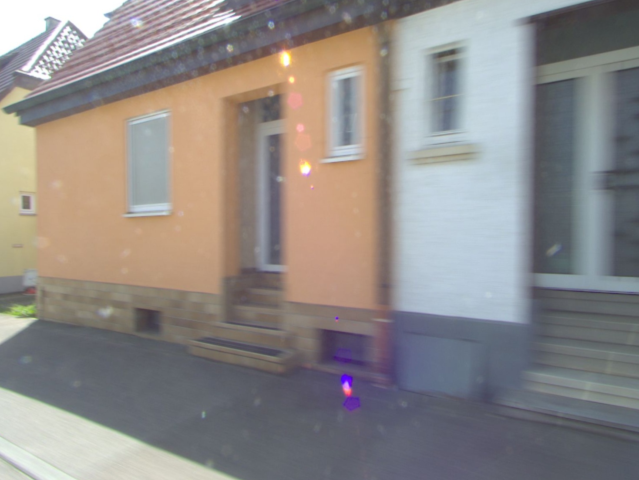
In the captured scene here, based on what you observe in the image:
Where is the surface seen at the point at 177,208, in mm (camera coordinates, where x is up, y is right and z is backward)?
(429, -1988, -6014)

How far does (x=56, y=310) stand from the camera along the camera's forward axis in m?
7.82

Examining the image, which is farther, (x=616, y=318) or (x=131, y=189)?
(x=131, y=189)

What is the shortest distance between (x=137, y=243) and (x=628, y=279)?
619 cm

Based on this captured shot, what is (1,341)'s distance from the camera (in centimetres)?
655

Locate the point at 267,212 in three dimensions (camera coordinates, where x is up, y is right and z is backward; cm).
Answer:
(38, -76, -617)

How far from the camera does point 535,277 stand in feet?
12.6

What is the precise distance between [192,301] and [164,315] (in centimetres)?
64

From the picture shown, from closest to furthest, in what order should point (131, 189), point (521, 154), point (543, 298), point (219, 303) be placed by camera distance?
1. point (521, 154)
2. point (543, 298)
3. point (219, 303)
4. point (131, 189)

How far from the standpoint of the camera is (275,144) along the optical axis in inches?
250

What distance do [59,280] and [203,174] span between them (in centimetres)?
414

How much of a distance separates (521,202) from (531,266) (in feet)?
1.74

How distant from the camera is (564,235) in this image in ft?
13.6

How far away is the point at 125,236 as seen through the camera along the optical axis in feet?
22.0

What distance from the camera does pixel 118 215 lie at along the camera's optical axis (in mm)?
6814

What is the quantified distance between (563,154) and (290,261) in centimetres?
299

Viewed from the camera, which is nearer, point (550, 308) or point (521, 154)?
point (521, 154)

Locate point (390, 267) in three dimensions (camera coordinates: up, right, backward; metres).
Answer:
(-0.27, 0.71, -4.26)

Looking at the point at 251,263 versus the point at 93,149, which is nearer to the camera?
the point at 251,263

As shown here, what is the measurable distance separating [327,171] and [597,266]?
2.77 metres

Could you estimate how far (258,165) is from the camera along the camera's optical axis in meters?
6.26

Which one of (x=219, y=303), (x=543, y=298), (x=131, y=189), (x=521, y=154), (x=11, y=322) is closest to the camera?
(x=521, y=154)

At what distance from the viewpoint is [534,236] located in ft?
12.1
